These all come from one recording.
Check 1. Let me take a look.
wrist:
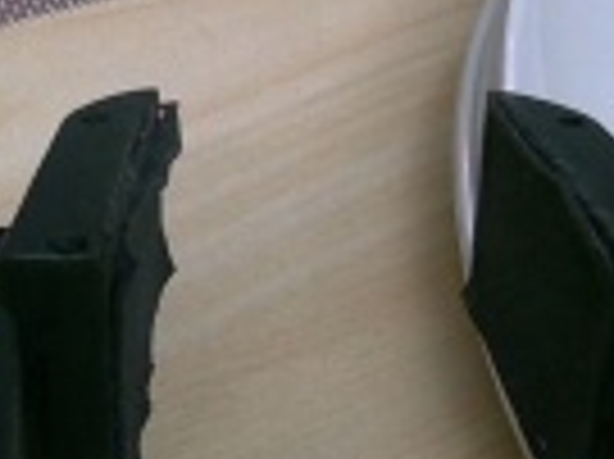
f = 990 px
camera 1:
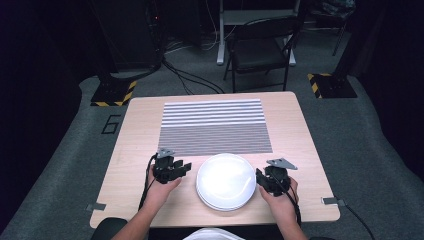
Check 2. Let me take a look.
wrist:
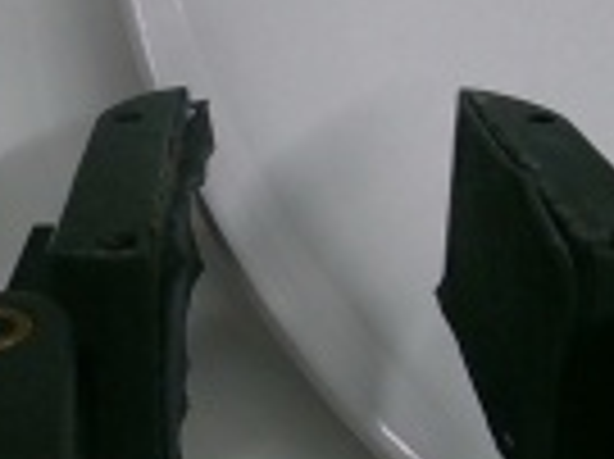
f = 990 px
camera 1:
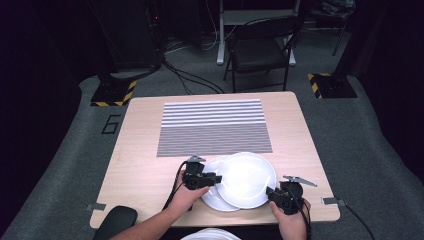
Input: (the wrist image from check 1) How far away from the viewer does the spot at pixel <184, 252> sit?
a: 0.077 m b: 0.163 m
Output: b
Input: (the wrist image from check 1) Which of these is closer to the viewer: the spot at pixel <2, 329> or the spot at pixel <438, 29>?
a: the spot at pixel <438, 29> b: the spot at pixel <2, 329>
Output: b
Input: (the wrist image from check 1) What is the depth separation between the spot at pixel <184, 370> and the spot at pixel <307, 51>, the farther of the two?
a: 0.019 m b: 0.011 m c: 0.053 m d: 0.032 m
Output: d
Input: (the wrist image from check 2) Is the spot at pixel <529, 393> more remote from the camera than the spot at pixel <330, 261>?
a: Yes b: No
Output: b
